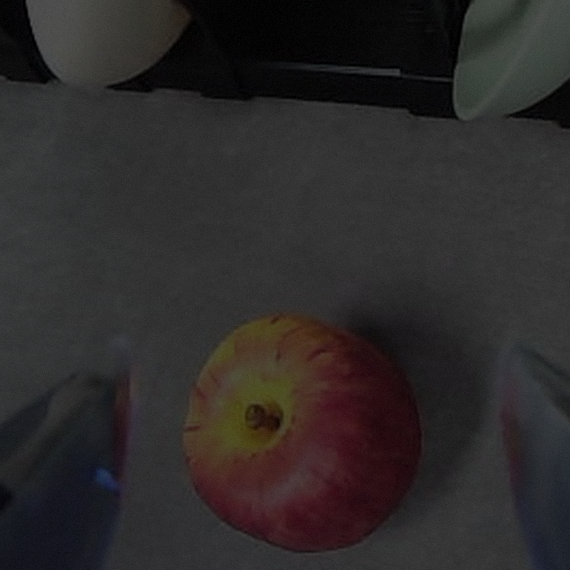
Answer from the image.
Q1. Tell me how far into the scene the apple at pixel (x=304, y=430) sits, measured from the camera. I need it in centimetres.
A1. 27.6

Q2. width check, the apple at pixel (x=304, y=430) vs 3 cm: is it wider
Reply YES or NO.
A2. YES

